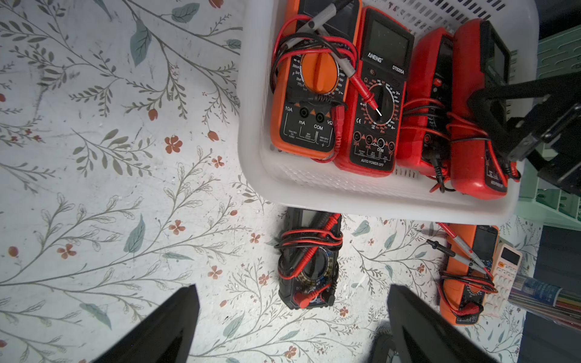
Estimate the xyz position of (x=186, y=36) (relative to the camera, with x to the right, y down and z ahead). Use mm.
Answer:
(-105, -138, 206)

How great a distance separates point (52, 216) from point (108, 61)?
0.136 meters

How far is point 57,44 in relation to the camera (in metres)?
0.172

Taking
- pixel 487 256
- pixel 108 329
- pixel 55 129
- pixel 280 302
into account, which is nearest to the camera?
pixel 55 129

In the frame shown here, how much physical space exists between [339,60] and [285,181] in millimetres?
142

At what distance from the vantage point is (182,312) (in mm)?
86

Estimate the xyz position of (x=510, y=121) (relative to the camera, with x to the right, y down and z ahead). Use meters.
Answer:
(0.219, -0.057, 0.202)

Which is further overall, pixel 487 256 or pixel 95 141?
pixel 487 256

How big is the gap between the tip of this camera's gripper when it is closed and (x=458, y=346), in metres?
0.061

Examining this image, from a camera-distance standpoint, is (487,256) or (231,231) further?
(487,256)

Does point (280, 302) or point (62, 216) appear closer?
point (62, 216)

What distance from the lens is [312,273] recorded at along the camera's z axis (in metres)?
0.232

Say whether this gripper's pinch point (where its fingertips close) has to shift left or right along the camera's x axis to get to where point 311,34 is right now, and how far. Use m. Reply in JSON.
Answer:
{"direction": "right", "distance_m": 0.019}

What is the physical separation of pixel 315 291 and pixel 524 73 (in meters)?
0.363

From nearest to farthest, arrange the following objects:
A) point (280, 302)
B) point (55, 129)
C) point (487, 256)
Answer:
point (55, 129) → point (280, 302) → point (487, 256)

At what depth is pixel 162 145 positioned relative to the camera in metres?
0.203

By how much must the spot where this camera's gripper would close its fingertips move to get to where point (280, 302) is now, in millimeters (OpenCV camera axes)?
(-13, 93, 163)

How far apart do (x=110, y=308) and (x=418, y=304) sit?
10.15 inches

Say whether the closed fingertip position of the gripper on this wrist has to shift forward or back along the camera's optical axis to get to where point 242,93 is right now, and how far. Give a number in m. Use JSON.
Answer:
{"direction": "forward", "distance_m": 0.036}

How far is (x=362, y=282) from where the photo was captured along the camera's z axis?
30.6 cm

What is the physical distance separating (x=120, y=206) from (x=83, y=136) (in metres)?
0.065

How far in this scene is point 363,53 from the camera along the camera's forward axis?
0.240 m

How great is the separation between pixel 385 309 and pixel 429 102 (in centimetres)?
29.4

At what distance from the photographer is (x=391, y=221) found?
12.69 inches

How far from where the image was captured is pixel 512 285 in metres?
0.441

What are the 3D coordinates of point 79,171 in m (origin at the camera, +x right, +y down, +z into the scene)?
(-0.187, -0.008, 0.181)

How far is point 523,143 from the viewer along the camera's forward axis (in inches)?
6.92
